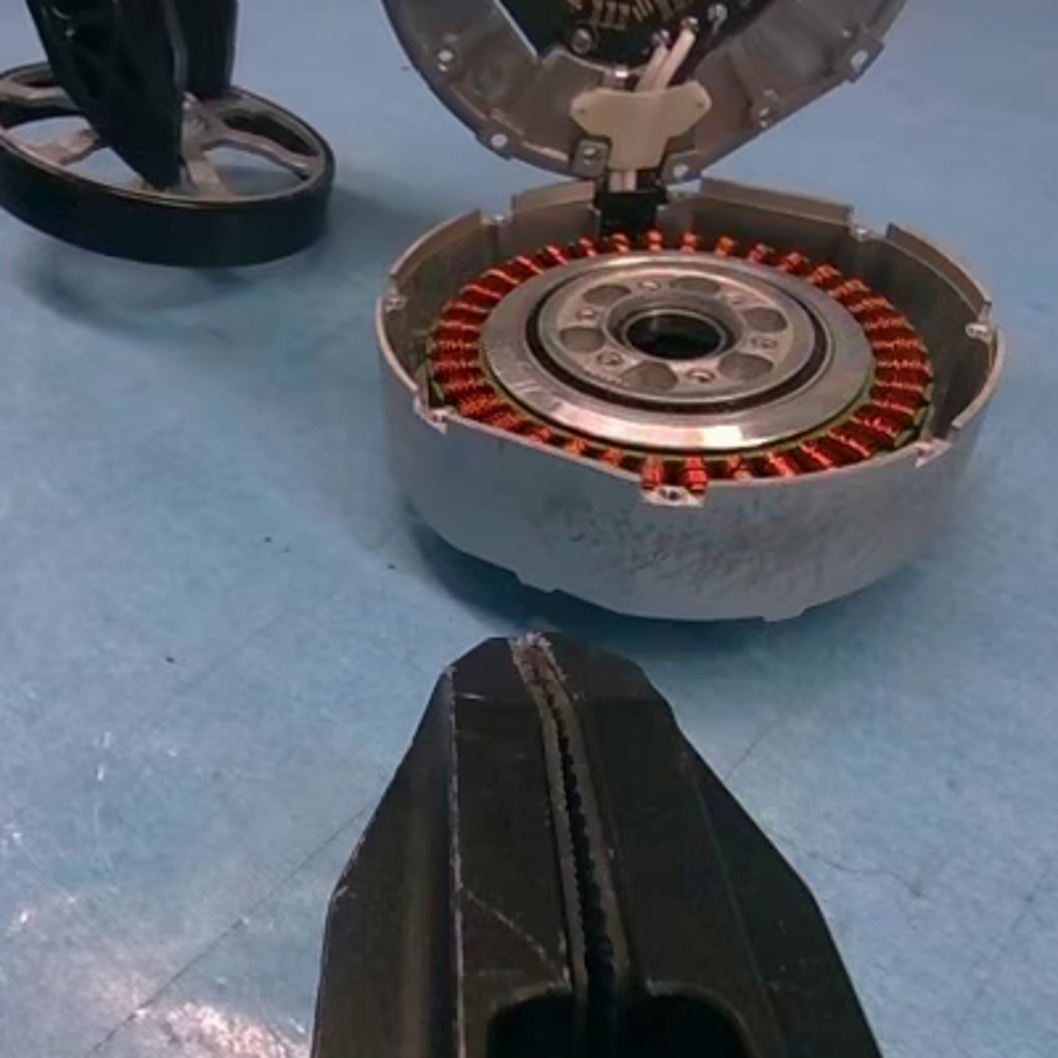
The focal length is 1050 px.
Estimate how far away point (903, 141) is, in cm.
28.5
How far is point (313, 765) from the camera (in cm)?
14.7
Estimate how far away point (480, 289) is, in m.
0.189
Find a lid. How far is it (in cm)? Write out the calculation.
Pixel: (614, 48)
Opposite edges: (408, 51), (876, 51)
Size in the image = 876 - 408 = 468 px
Physical size ≈ 8.4 cm
Distance from the camera = focal length × physical size / size in the image = 1050 × 8.4 / 468 = 18.8 cm
